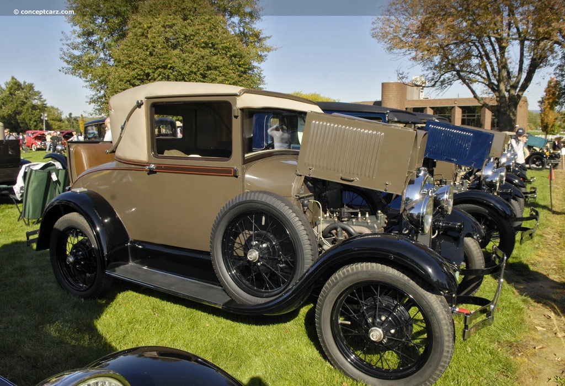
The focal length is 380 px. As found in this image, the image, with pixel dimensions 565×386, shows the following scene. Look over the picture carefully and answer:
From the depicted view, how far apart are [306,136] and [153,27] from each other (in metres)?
16.9

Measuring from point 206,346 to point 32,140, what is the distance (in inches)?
1311

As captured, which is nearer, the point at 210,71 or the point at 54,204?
the point at 54,204

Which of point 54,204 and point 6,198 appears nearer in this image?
point 54,204

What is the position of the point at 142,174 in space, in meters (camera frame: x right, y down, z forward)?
(-1.32, -0.17, 3.54)

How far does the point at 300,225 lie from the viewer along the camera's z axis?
107 inches

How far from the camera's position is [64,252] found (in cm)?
405

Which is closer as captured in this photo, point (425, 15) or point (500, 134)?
point (500, 134)

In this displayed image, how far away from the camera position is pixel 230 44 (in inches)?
704

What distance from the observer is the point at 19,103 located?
50906 mm

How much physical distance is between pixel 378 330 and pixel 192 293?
1506mm

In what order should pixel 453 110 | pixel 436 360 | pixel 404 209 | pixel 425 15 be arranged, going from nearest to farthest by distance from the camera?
pixel 436 360
pixel 404 209
pixel 425 15
pixel 453 110

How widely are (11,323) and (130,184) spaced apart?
159cm

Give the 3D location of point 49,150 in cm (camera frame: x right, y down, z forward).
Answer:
(-1487, -273, 2417)

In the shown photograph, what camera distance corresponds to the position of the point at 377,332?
7.90 feet

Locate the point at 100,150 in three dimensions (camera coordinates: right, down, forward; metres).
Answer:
(-2.57, -0.60, 5.34)

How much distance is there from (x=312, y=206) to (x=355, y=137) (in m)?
0.74

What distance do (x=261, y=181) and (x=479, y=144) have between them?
5064mm

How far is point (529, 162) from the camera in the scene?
16.8m

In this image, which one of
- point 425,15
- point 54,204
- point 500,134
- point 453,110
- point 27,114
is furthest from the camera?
point 27,114

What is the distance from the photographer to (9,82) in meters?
51.9

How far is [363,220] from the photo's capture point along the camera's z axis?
128 inches

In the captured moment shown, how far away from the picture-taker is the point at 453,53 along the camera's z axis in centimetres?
1623
